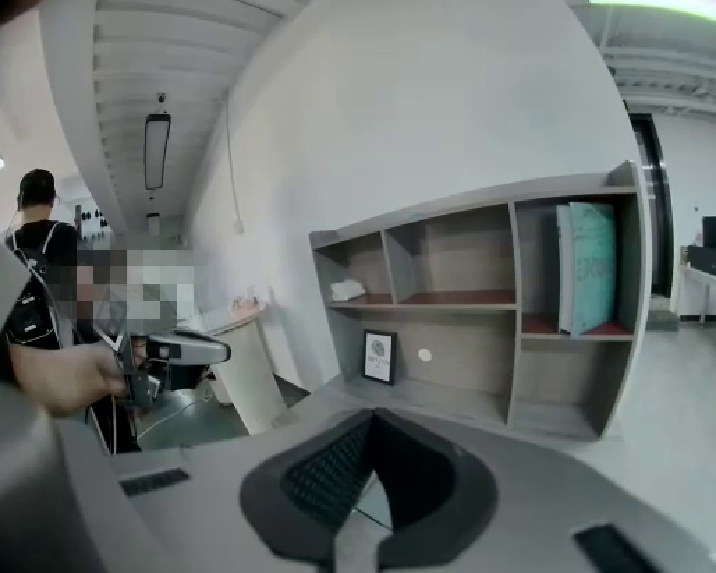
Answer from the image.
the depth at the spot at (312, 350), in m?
About 1.192 m.
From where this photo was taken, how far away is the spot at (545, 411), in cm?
39.4 cm, roughly.
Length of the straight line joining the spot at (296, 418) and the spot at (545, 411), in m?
They're about 0.793 m apart.
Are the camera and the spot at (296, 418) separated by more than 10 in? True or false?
True.
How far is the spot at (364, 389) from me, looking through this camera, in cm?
The depth is 74.7 cm.
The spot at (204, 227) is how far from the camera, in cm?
Around 234.1 cm.
